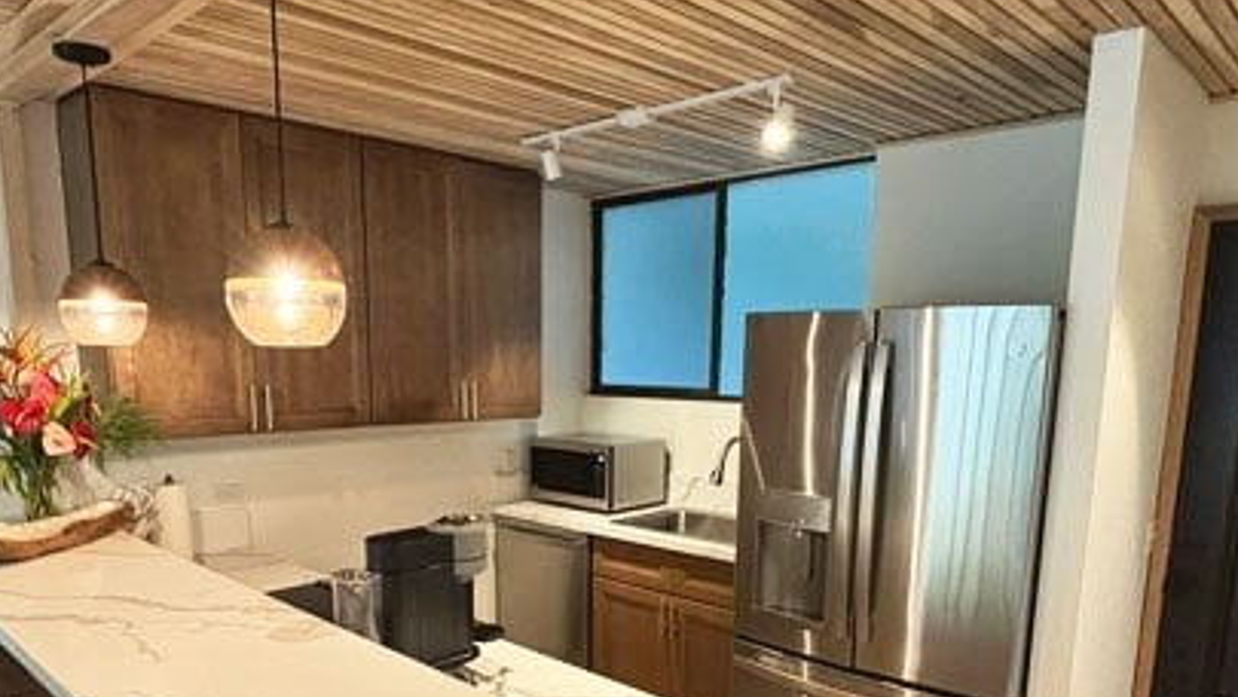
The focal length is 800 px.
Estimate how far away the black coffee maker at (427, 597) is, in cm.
175.7
